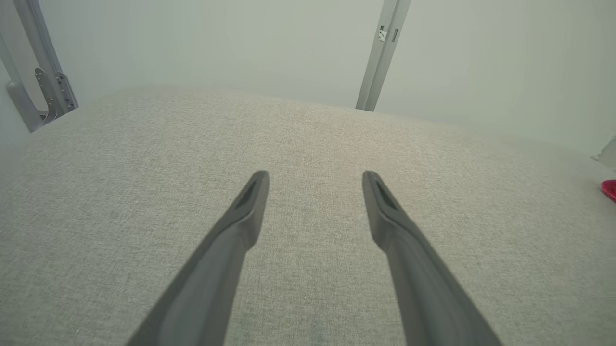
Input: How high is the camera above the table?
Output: 18.2 cm
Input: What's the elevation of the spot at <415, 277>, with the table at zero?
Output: 12.3 cm
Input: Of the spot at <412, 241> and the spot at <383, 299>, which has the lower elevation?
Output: the spot at <383, 299>
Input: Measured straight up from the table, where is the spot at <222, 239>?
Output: 11.6 cm
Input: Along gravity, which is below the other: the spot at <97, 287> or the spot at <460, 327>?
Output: the spot at <97, 287>
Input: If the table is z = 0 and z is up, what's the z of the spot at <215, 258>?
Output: 11.5 cm
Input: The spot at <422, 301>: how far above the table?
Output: 12.3 cm
